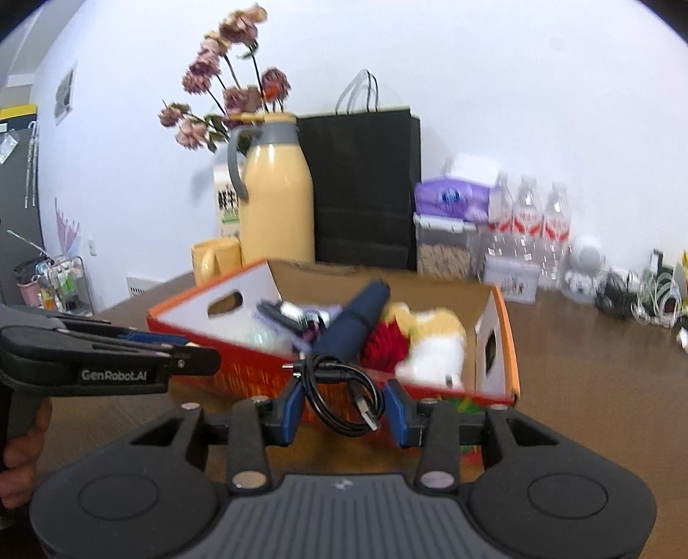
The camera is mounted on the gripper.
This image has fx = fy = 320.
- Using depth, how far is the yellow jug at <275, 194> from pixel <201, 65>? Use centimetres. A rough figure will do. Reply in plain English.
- The yellow jug at <275, 194> and pixel <201, 65> are 33 cm apart.
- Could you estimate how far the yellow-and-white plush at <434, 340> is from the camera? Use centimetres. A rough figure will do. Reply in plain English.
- The camera is separated from the yellow-and-white plush at <434, 340> by 28 cm.
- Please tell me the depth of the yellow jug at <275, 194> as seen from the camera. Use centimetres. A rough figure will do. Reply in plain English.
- The estimated depth of the yellow jug at <275, 194> from the camera is 50 cm.
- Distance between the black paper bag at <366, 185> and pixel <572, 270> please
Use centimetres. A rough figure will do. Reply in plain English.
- The black paper bag at <366, 185> and pixel <572, 270> are 45 cm apart.
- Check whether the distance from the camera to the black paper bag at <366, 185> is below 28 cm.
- No
